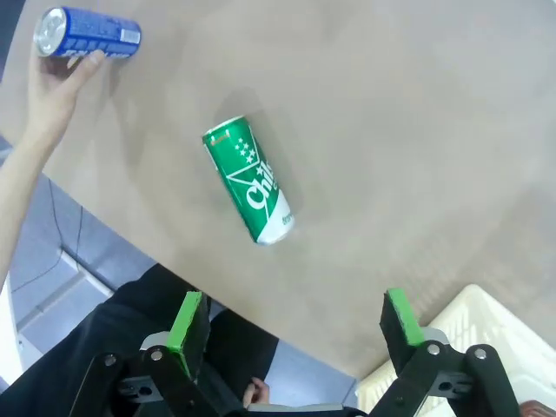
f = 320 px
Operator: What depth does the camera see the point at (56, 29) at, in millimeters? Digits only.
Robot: 199
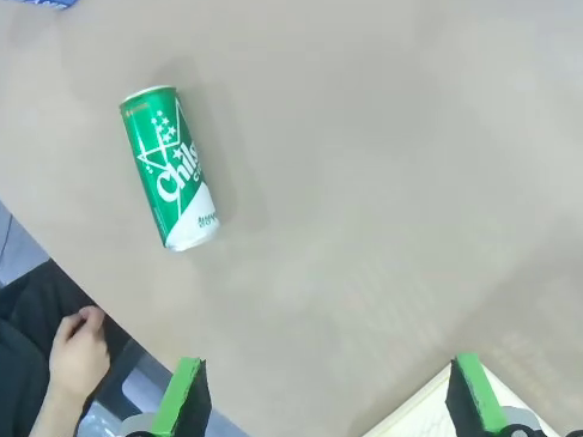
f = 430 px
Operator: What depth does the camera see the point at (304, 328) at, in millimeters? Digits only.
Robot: 384
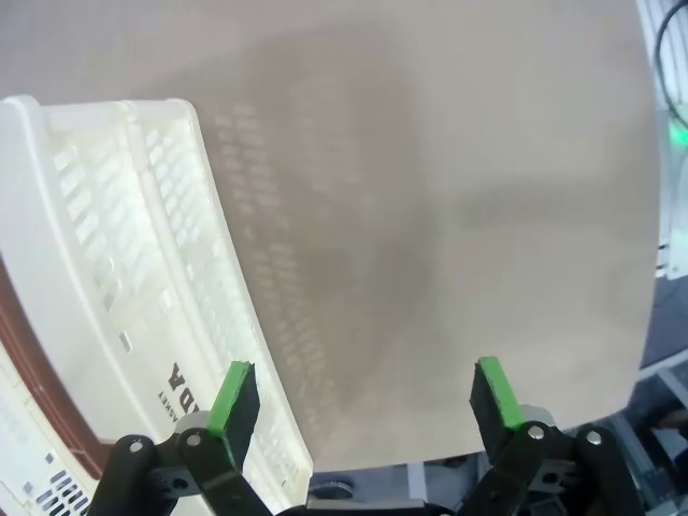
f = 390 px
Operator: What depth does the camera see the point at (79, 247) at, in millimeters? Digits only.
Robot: 131
